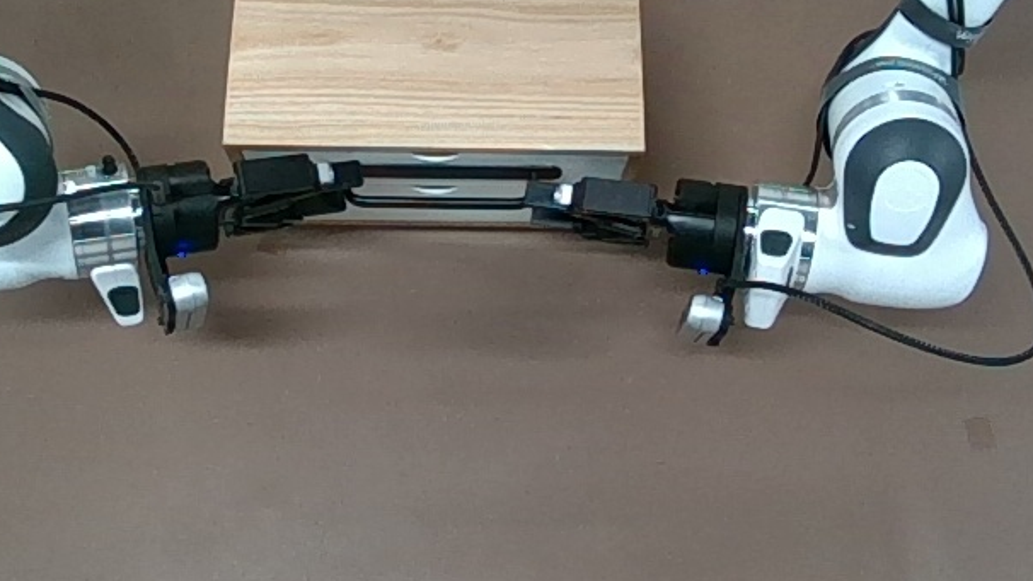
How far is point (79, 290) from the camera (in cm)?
109.4
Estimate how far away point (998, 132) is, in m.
1.15
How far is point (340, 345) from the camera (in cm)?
107.7
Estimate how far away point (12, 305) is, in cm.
109.0
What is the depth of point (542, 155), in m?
0.93
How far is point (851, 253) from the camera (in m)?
0.86
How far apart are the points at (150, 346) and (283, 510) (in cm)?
20.5
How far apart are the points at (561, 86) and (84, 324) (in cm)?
52.2
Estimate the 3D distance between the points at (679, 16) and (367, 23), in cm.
40.5
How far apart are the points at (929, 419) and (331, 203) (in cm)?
59.9
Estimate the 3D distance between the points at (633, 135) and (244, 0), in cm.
35.0
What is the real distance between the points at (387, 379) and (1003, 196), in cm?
64.5
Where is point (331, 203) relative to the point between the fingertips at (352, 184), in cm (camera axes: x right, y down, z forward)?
-2.0, 1.6, 2.6
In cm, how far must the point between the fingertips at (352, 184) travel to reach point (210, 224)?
13.2
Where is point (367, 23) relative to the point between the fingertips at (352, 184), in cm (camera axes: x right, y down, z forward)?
1.3, -13.8, 0.2
